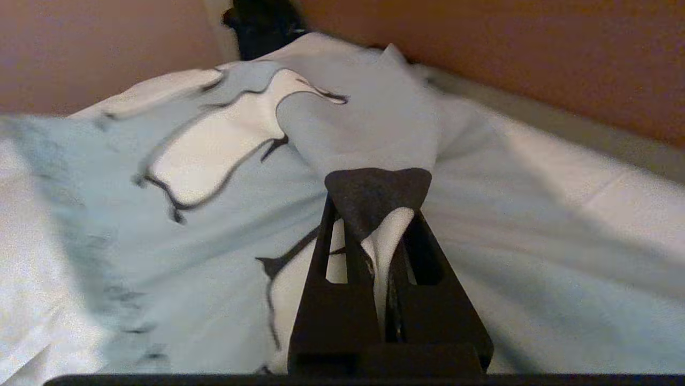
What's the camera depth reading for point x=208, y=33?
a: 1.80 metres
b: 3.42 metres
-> a
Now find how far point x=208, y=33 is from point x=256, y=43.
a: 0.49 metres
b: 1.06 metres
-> a
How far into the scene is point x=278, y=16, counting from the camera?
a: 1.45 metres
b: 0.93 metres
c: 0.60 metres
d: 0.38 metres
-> a
